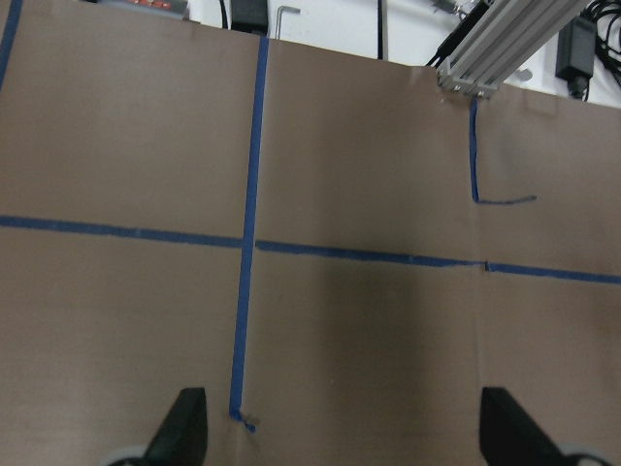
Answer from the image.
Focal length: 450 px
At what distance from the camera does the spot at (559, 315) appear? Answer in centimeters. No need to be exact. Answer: I'd say 48 cm.
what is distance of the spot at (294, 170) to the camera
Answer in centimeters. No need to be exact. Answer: 45 cm, roughly.
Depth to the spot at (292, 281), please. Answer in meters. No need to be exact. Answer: Roughly 0.43 m from the viewpoint.
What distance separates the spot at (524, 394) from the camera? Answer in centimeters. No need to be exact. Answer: Depth: 46 cm.
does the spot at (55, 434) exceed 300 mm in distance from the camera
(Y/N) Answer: Y
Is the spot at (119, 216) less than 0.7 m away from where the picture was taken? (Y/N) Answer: Y
